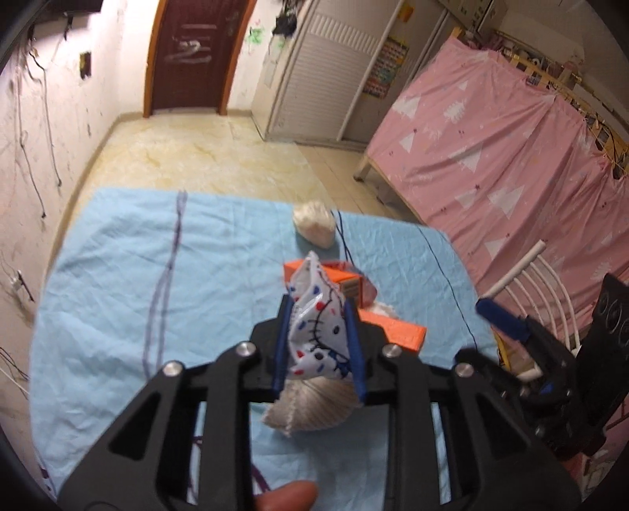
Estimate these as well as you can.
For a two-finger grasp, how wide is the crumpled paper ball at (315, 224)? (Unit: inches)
Approximately 1.9 inches.
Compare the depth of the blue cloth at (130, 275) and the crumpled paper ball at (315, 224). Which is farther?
The crumpled paper ball is further.
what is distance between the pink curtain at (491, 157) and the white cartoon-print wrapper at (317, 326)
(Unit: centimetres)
Best guess: 155.6 centimetres.
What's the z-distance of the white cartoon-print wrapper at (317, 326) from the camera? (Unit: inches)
Close to 3.9 inches.
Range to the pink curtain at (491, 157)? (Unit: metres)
About 1.102 metres from the camera.
